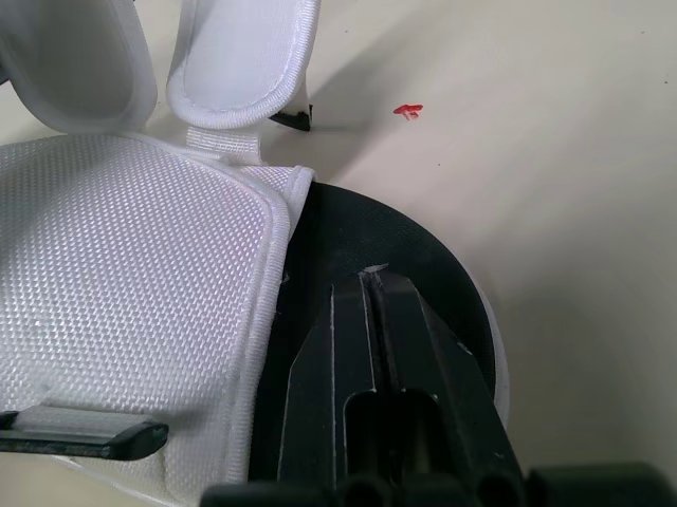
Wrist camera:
<question>Along the viewing direction, how far away is point x=141, y=284? [centimeters]</question>
<answer>9.3</answer>
<question>depth check: point x=563, y=152 vs point x=4, y=58, which is farther</question>
<answer>point x=563, y=152</answer>
<question>Quick one: depth of point x=219, y=226? [centimeters]</question>
<answer>10.5</answer>
<question>Distance of point x=384, y=287 from the lens? [centimeters]</question>
<answer>7.9</answer>
